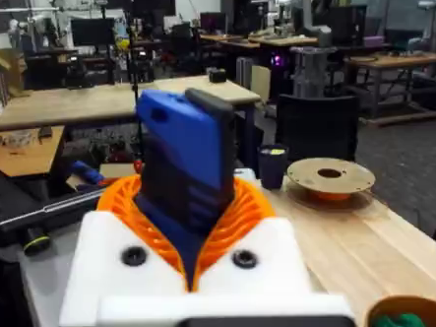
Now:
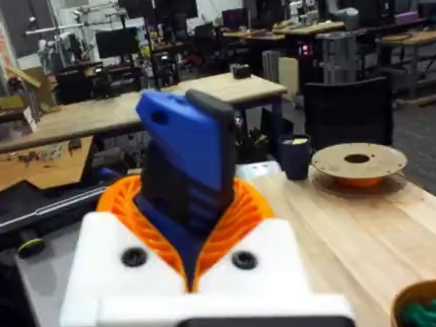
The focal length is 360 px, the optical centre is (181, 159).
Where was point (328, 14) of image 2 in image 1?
[303, 29]
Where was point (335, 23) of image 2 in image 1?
[308, 38]
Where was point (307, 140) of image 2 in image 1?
[285, 151]
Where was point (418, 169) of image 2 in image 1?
[374, 186]
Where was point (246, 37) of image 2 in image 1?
[222, 42]
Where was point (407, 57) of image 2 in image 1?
[371, 79]
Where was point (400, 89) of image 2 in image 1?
[363, 108]
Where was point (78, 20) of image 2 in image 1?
[53, 3]
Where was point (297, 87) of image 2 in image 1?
[268, 96]
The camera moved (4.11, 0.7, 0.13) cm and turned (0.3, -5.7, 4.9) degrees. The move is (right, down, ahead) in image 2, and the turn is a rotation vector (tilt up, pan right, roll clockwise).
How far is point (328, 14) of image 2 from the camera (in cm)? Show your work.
In image 1: (303, 29)
Lens distortion: small
Corrected for the turn = (303, 29) rotated by (-0.3, 5.7, -4.9) degrees = (332, 14)
Disparity in x = 332 - 328 = 4 px, too small to triangulate
Depth ≈ 446.0 cm
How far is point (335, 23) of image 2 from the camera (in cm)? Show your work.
In image 1: (308, 38)
Lens distortion: small
Corrected for the turn = (308, 38) rotated by (-0.3, 5.7, -4.9) degrees = (338, 23)
Disparity in x = 338 - 335 = 3 px, too small to triangulate
Depth ≈ 422.6 cm
